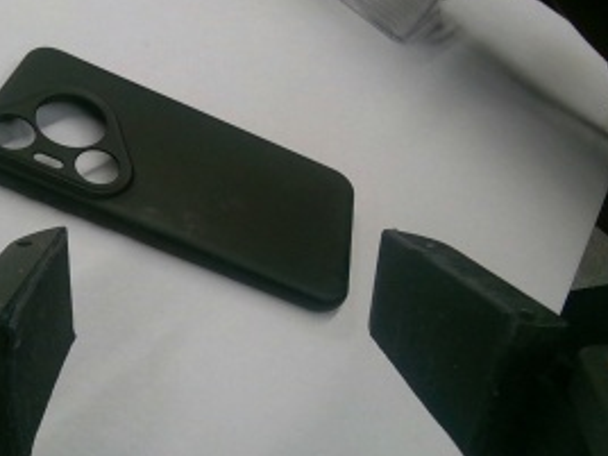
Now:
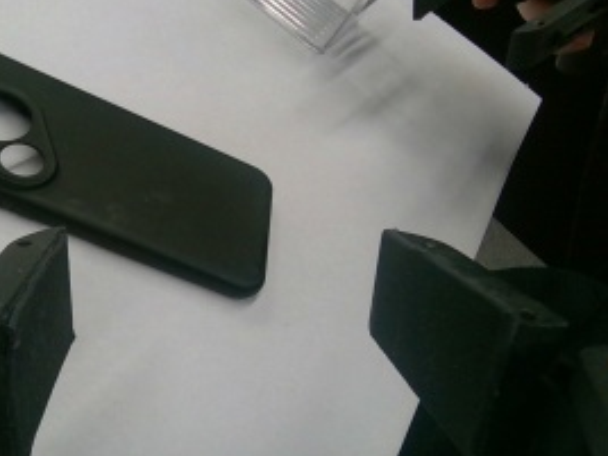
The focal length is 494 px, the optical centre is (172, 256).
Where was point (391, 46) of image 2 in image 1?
[479, 33]
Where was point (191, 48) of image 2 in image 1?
[265, 44]
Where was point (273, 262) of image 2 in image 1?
[355, 273]
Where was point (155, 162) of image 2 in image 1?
[231, 167]
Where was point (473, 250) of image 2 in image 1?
[571, 265]
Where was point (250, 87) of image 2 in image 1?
[328, 83]
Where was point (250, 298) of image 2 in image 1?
[332, 311]
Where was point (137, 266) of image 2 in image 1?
[213, 277]
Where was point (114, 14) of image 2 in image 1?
[186, 11]
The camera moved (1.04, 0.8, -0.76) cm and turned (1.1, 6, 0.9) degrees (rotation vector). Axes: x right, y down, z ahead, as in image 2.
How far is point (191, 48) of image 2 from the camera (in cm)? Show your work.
In image 1: (265, 44)
Lens distortion: small
Without the rotation = (265, 44) rotated by (-1.1, -6, -0.9) degrees = (209, 57)
Disparity in x = 209 - 191 = 18 px
Pixels from centre = 209 - 172 = 37 px
Depth = (focal length * move right - pixels from centre * move ahead) / disparity = (494 * 1.04 - 37 * (-0.76)) / 18 = (513.76 - (-28.12)) / 18 = 541.88 / 18 = 30.1 cm
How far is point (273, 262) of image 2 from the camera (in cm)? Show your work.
In image 1: (355, 273)
Lens distortion: small
Without the rotation = (355, 273) rotated by (-1.1, -6, -0.9) degrees = (299, 279)
Disparity in x = 299 - 273 = 26 px
Pixels from centre = 299 - 172 = 127 px
Depth = (focal length * move right - pixels from centre * move ahead) / disparity = (494 * 1.04 - 127 * (-0.76)) / 26 = (513.76 - (-96.52)) / 26 = 610.28 / 26 = 23.5 cm
